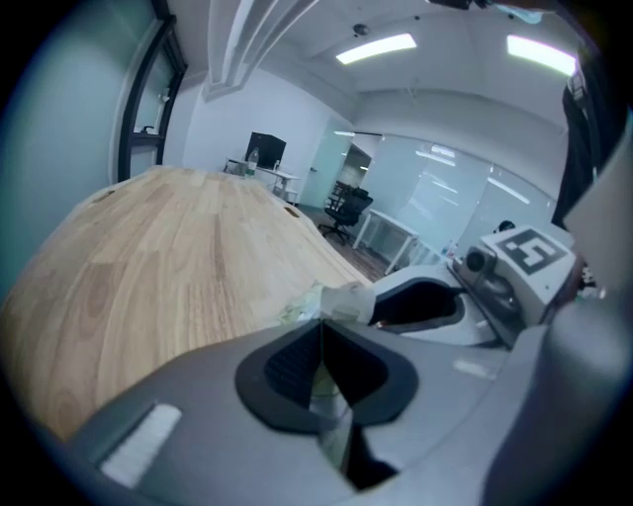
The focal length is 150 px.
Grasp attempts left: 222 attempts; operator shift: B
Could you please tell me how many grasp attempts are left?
222 attempts.
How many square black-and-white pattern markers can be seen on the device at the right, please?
One marker.
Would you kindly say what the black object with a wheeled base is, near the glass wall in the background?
An office chair.
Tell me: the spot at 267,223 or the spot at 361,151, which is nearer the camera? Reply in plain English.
The spot at 267,223 is the nearer one.
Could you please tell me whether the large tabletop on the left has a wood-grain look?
Yes, it does.
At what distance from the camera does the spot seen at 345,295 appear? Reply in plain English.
Roughly 0.11 m from the viewpoint.
